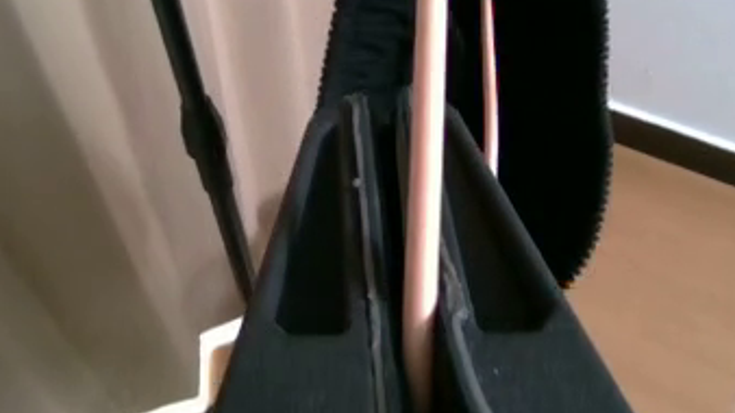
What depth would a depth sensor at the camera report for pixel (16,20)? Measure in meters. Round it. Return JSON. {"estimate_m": 0.6}
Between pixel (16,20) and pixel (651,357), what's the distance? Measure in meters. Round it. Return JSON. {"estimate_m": 1.3}
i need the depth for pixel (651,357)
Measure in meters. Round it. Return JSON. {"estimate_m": 1.5}
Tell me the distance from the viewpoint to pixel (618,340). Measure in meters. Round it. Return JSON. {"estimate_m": 1.5}
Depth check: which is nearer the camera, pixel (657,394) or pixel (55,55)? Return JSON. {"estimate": "pixel (55,55)"}
